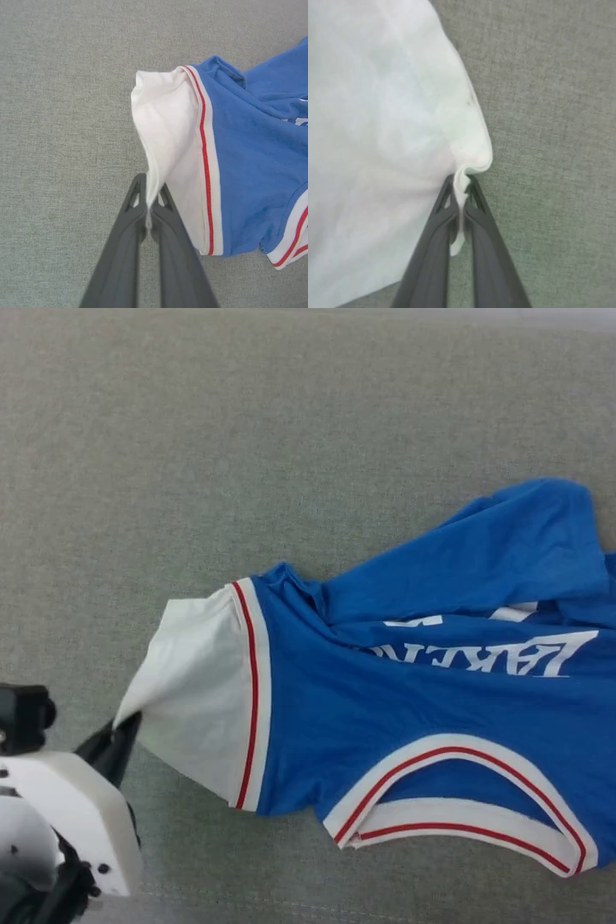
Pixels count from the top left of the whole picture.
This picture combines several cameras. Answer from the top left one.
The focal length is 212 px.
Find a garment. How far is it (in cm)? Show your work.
Pixel: (269, 158)
Edges: (271, 58), (304, 255)
Size in pixels = √((304 - 271)² + (255 - 58)²) = 200 px
True size ≈ 20.4 cm
Depth = focal length · true size / size in pixels = 212 · 20.4 / 200 = 21.6 cm
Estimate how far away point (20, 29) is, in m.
0.213
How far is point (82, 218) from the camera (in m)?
0.173
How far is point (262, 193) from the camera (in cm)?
19.0
